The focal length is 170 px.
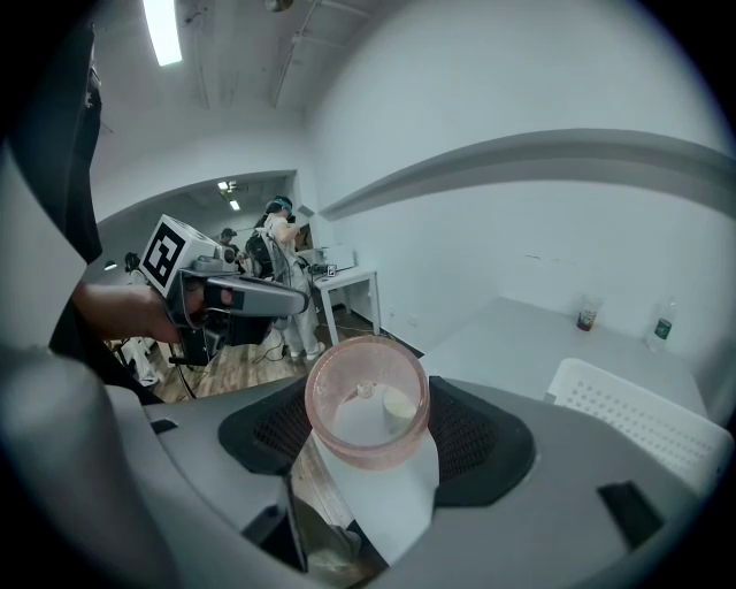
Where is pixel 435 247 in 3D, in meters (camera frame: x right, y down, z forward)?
(0.431, -0.296, 1.065)

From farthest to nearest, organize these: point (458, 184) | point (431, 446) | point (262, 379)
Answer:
point (262, 379), point (458, 184), point (431, 446)

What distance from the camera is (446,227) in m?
0.95

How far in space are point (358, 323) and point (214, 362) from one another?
194.8cm

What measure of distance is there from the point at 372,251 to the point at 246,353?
6.411 ft

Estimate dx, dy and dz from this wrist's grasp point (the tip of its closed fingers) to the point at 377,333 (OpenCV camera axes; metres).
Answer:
(0.115, 0.395, 1.849)

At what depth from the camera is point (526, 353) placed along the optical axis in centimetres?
41.5

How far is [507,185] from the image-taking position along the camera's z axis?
601 millimetres

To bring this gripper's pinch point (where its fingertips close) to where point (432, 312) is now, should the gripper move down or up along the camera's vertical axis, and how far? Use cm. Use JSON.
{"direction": "down", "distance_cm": 8.4}

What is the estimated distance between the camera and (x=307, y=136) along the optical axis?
184.6 cm

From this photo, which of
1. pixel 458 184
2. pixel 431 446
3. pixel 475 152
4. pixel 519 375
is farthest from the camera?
pixel 458 184

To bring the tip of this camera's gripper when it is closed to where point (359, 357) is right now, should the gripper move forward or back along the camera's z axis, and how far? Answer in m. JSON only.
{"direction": "back", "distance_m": 0.022}

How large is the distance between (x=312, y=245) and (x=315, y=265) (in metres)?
1.06

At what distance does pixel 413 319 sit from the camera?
1.44m

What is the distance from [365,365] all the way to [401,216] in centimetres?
131.7

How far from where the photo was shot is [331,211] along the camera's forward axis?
2068 millimetres

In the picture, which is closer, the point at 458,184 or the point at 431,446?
the point at 431,446

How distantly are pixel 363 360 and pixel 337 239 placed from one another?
7.585 feet

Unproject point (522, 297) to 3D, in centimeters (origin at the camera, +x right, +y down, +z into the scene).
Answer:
(76.0, 1.8, 69.5)

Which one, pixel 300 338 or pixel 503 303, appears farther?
pixel 300 338

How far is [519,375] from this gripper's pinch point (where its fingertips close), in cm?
50.7

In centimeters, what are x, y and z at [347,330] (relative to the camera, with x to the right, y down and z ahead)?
(-25.3, 45.8, 212.5)

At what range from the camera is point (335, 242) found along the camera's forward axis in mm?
2336

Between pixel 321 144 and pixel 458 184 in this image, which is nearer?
pixel 458 184

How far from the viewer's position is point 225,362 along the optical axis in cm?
170.1

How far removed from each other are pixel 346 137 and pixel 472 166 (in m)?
1.14

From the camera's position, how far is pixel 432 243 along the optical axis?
106.9 centimetres
